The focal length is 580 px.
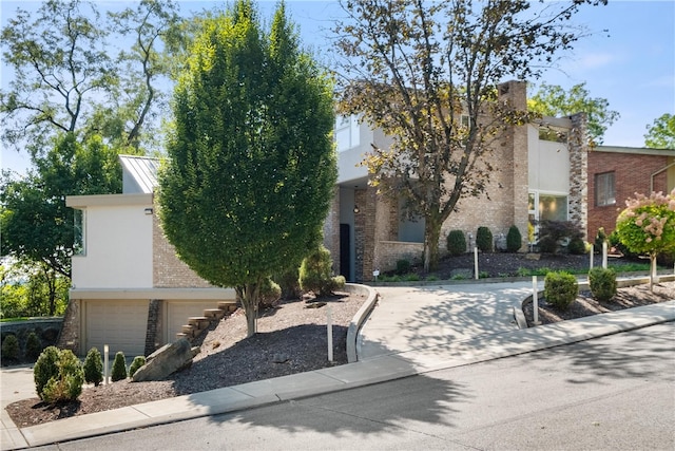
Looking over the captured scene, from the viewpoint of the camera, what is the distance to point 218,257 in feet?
37.4

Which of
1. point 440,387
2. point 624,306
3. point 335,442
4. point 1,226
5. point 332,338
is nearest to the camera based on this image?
point 335,442

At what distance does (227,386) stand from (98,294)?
1314cm

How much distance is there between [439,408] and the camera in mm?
6828

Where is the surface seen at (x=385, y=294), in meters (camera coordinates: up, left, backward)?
(-1.85, -1.30, -15.60)

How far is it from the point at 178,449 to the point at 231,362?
4.17 meters

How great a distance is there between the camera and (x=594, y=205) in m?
30.0

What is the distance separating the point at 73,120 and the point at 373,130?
20966 millimetres

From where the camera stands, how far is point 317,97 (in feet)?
39.1

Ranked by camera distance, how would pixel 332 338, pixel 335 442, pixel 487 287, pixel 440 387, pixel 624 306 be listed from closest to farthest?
pixel 335 442, pixel 440 387, pixel 332 338, pixel 624 306, pixel 487 287

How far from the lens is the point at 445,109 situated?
68.4 feet

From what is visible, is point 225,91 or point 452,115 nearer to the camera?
point 225,91

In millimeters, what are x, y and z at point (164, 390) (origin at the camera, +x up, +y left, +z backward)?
(-2511, 2648, -8805)

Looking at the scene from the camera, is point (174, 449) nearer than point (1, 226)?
Yes

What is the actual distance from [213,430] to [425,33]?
49.0ft

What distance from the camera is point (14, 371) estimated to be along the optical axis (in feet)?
62.2

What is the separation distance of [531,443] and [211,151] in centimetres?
790

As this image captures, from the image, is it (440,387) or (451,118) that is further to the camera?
(451,118)

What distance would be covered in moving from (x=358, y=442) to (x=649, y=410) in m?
3.08

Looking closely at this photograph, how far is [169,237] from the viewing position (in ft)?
38.0

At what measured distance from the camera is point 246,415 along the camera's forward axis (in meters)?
7.27

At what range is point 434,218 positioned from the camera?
19.5 meters

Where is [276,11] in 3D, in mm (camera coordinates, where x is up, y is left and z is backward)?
(4500, 1275, -12125)
